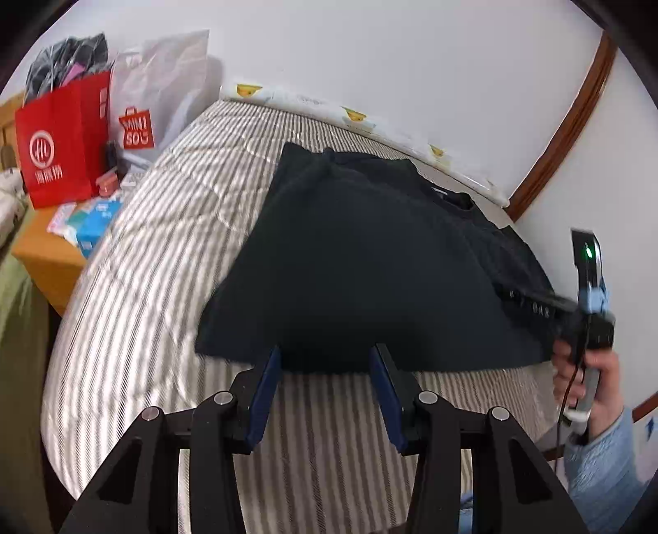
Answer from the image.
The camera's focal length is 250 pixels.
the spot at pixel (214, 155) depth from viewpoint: 0.258 m
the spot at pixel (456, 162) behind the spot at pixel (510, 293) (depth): 0.330 m
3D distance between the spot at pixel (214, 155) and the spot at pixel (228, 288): 0.212 m
